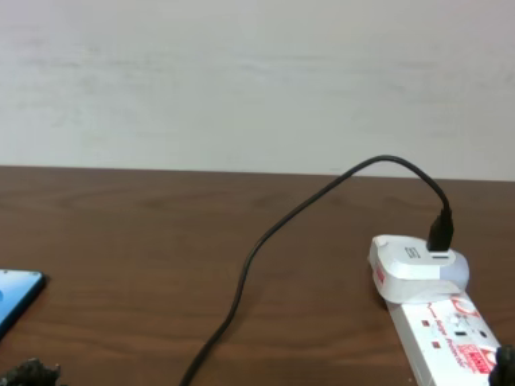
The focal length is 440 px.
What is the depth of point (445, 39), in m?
0.537
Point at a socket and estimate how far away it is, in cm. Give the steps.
Pixel: (447, 346)
Opposite edges: (417, 380), (498, 347)
Size in the image = √((498 - 417)² + (380 - 347)²) = 87 px
True size ≈ 6.2 cm
Distance from the camera = focal length × true size / size in the image = 440 × 6.2 / 87 = 31.4 cm
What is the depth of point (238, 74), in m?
0.553
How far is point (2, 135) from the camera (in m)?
0.593
